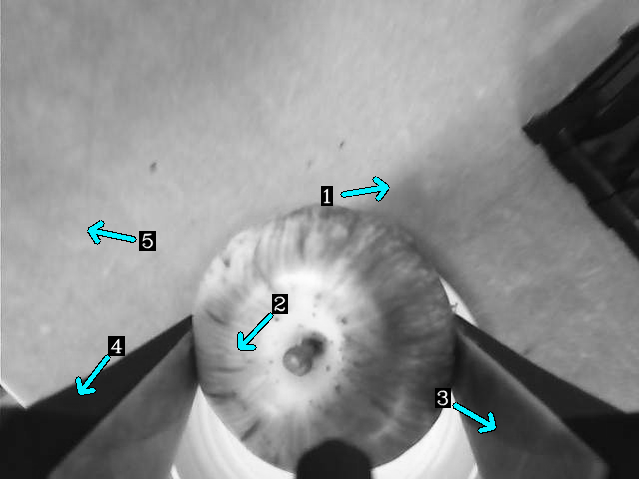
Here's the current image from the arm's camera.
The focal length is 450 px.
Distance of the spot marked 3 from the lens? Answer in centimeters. 10.2
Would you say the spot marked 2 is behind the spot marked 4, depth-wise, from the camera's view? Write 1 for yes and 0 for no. 1
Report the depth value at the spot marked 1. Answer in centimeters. 30.5
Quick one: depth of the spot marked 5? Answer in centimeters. 28.0
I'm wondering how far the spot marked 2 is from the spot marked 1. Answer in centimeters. 21.6
